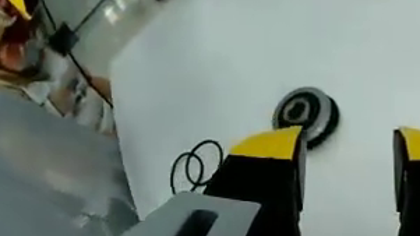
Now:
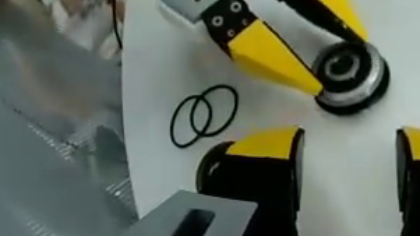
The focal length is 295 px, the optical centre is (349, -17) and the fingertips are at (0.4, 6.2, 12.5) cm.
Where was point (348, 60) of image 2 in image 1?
[301, 105]
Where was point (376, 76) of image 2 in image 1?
[325, 114]
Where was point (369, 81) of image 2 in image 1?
[319, 120]
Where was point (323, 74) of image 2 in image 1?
[283, 120]
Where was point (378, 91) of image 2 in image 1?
[329, 128]
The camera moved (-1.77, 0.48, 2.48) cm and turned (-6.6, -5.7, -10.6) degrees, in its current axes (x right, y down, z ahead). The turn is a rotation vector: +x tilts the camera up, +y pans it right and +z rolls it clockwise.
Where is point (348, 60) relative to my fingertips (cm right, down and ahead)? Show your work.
Same point in image 1: (301, 105)
Lens distortion: too large to triangulate
Depth ≈ 15.3 cm
Right of the camera = (x − centre x) × depth ÷ focal length = (348 − 349) × 15.3 ÷ 295 = -0.1 cm
Down from the camera = (y − centre y) × depth ÷ focal length = (60 − (-17)) × 15.3 ÷ 295 = 4.0 cm
Offset = (right, down, depth) − fingertips = (-0.1, 4.0, 15.3) − (0.4, 6.2, 12.5) = (-0.5, -2.2, 2.8) cm
Between the fingers? no
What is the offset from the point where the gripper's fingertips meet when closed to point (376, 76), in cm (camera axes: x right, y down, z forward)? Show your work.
Same point in image 1: (325, 114)
Lens distortion: too large to triangulate
Depth ≈ 14.3 cm
Right of the camera = (x − centre x) × depth ÷ focal length = (376 − 349) × 14.3 ÷ 295 = 1.3 cm
Down from the camera = (y − centre y) × depth ÷ focal length = (76 − (-17)) × 14.3 ÷ 295 = 4.5 cm
Offset = (right, down, depth) − fingertips = (1.3, 4.5, 14.3) − (0.4, 6.2, 12.5) = (0.9, -1.7, 1.8) cm
Between the fingers? no
